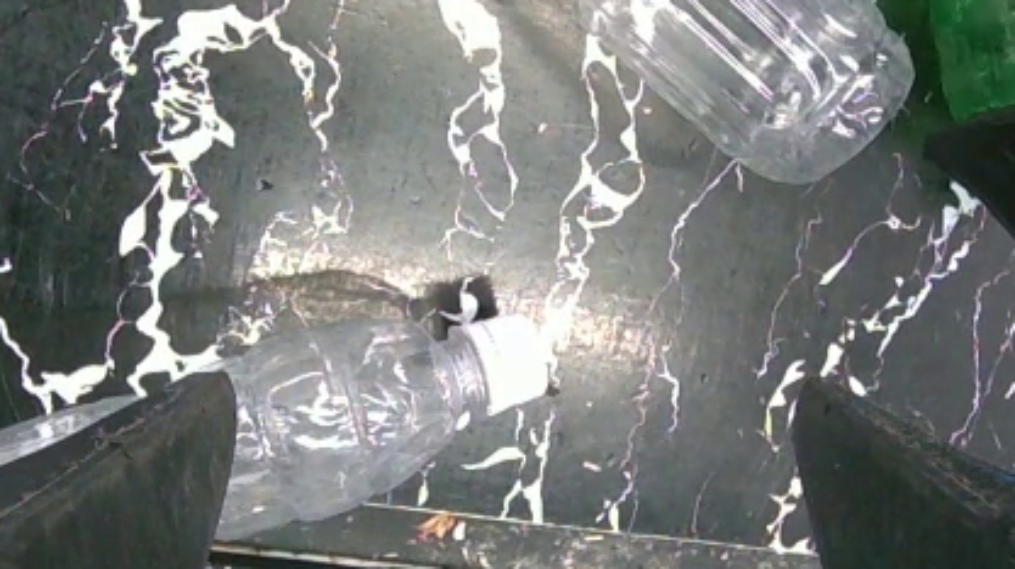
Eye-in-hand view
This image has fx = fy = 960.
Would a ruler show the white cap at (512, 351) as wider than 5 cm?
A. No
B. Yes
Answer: A
